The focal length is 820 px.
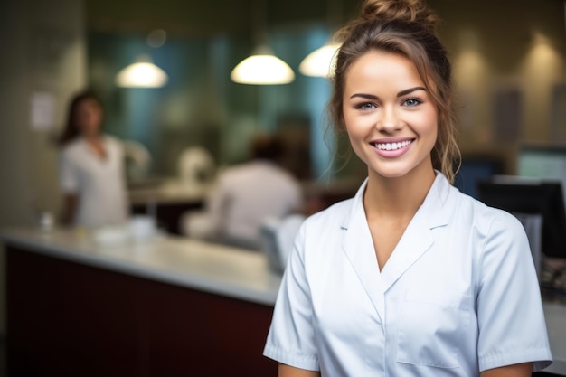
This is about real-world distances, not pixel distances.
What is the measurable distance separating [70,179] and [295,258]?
12.6ft

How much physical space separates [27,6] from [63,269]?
2663 mm

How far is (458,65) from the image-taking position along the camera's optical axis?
22.2 ft

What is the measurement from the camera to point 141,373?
3.62 meters

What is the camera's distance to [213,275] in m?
3.33

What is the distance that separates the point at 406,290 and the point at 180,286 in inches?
70.8

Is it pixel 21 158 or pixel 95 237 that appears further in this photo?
pixel 21 158

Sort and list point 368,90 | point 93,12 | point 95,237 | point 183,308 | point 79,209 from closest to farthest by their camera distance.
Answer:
1. point 368,90
2. point 183,308
3. point 95,237
4. point 79,209
5. point 93,12

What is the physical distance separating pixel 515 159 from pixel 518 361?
16.5 feet

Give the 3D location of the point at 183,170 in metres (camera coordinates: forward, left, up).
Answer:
(8.16, 0.98, 0.18)

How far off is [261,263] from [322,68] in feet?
9.54

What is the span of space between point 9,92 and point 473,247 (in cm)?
498

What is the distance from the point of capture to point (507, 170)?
6473 mm

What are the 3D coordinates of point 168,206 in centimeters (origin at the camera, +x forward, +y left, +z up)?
(748, 104, -16)

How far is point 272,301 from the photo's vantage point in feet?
9.77

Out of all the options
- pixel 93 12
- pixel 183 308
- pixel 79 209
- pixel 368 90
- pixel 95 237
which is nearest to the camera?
pixel 368 90

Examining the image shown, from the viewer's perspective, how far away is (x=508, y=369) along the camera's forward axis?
5.56ft

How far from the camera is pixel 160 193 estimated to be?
7.65 m

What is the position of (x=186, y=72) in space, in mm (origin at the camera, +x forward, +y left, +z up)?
(8625, 1009, 1213)

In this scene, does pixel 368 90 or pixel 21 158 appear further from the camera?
pixel 21 158

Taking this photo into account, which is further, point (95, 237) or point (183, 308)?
point (95, 237)

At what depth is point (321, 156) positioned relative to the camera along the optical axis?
8.54m

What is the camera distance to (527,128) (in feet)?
20.8
